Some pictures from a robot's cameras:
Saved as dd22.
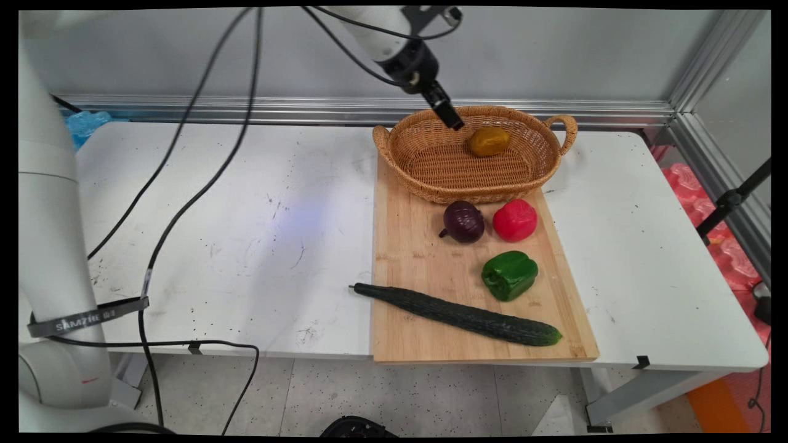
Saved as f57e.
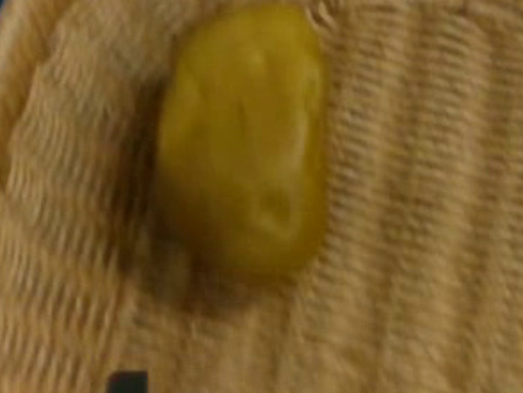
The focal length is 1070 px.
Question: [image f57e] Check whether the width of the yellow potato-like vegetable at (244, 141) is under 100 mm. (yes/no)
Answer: yes

